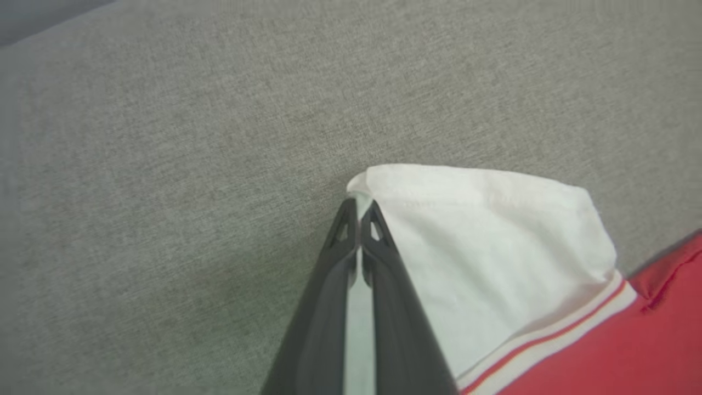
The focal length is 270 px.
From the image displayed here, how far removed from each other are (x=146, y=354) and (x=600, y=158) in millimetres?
242

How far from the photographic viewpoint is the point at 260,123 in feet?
0.410

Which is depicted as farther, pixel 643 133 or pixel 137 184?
pixel 643 133

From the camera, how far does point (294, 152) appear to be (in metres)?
0.124

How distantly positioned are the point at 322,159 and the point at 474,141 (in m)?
0.076

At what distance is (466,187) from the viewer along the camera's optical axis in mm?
129

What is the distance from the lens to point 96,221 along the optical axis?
114mm

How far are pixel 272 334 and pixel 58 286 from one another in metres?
0.096

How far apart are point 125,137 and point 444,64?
15.8 centimetres

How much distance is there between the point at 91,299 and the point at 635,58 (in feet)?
1.020

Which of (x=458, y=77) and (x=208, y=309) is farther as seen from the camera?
(x=458, y=77)

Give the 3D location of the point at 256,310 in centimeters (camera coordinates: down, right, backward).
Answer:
(5.4, -4.1, -11.6)

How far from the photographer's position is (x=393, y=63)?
13.5cm

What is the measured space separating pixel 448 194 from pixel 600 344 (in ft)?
0.374

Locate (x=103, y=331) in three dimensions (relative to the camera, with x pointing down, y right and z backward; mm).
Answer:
(63, -107, -110)

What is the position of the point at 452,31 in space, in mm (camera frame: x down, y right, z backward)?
(-82, 53, -140)

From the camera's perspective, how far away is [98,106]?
12.1cm

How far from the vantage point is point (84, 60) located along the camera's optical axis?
0.124 metres

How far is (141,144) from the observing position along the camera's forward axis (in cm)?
11.9

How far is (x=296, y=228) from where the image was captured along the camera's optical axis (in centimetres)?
12.1
